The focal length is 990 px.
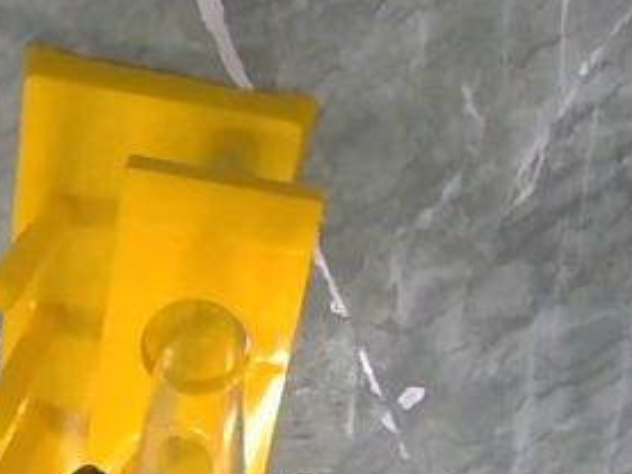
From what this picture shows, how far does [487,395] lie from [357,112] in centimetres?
9.6

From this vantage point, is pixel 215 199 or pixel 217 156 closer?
pixel 215 199

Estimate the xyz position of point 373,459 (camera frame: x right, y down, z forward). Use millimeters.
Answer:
(18, 70, 308)

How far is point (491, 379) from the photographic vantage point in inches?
11.88

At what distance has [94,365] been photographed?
276 mm

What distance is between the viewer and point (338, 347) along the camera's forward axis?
11.66 inches

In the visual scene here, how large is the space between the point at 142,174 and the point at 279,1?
9.8cm

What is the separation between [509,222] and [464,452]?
0.075m

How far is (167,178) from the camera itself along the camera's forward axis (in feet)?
0.610

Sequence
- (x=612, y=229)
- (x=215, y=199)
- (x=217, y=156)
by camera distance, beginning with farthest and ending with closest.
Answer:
(x=612, y=229) > (x=217, y=156) > (x=215, y=199)

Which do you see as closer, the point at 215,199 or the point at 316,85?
the point at 215,199

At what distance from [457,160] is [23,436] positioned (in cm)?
14.7

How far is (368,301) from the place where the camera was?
292 mm

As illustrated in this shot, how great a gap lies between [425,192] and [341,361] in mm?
56

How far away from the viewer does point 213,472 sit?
167 mm

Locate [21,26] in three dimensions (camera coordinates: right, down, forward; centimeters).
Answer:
(-7.8, -5.5, 26.5)

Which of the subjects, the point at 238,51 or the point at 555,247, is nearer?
the point at 238,51

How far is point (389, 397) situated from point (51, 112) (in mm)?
130

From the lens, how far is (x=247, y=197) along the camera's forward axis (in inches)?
7.40

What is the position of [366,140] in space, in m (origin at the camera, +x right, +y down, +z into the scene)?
(0.013, -0.026, 0.278)

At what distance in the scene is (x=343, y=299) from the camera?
29.2 centimetres

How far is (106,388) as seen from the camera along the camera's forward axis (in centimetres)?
19.7

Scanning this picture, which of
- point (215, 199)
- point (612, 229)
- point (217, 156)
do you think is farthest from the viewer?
point (612, 229)
